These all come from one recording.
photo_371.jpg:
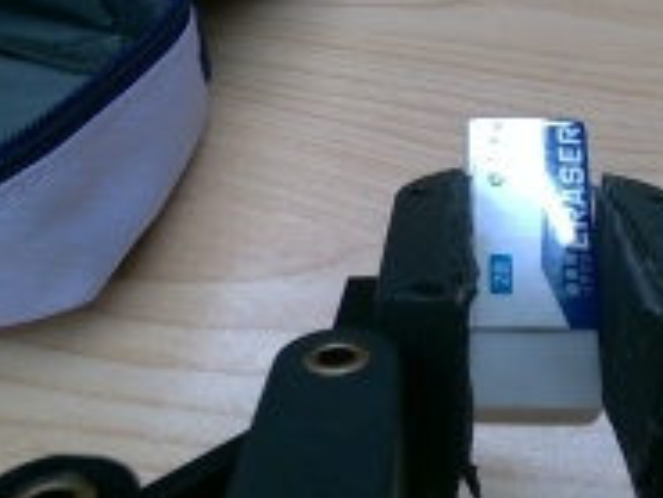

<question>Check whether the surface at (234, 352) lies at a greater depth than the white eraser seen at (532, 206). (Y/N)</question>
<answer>Y</answer>
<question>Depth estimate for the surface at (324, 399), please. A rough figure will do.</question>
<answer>3 inches</answer>
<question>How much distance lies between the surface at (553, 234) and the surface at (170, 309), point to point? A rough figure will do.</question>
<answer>4 inches</answer>
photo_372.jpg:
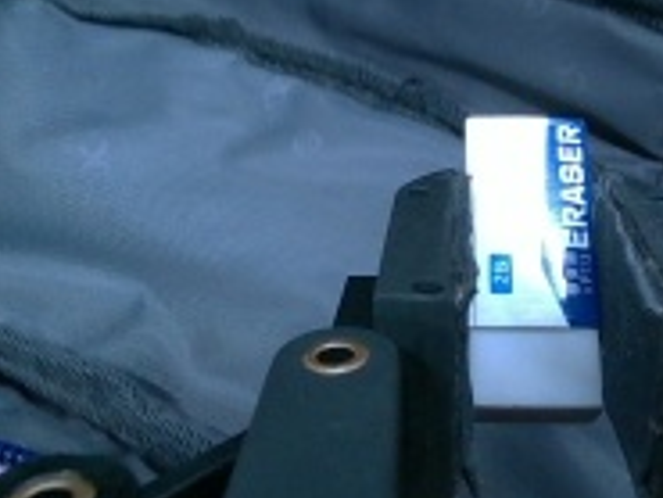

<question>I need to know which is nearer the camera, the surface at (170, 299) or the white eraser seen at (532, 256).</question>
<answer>the white eraser seen at (532, 256)</answer>
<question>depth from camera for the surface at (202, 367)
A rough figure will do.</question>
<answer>6 inches</answer>
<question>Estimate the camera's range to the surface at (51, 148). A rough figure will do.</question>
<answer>7 inches</answer>
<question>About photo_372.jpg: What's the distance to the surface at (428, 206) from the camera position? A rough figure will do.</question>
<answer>4 inches</answer>
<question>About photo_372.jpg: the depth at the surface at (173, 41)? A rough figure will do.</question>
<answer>8 inches</answer>
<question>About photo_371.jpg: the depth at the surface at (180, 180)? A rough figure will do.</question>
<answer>8 inches</answer>
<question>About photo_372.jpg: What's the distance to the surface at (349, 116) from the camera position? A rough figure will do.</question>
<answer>7 inches</answer>
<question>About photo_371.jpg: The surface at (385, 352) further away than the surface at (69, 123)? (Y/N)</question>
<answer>N</answer>
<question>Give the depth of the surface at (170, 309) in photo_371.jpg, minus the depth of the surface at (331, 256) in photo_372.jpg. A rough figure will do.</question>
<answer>1 inch</answer>
